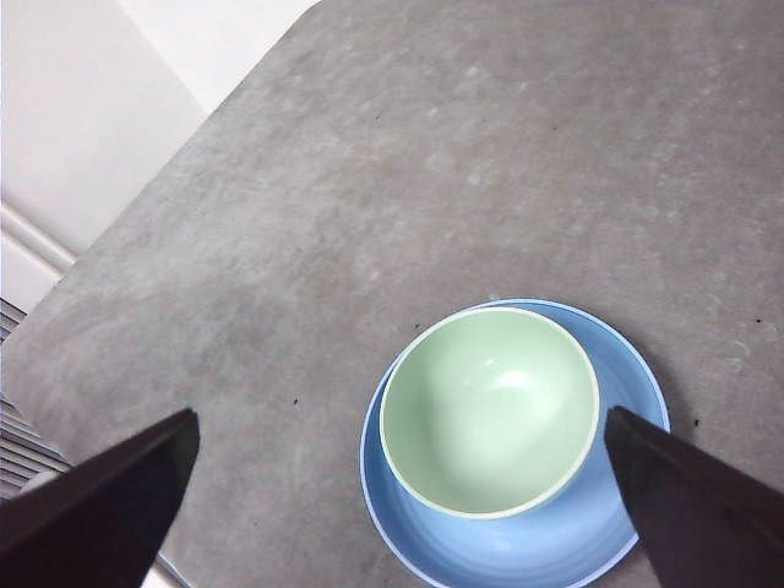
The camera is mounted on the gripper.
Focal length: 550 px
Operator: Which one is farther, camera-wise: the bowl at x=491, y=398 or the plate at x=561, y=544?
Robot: The bowl
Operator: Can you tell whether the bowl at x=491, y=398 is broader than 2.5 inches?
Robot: Yes
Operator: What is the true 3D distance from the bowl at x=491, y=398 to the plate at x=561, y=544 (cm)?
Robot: 10.3 centimeters
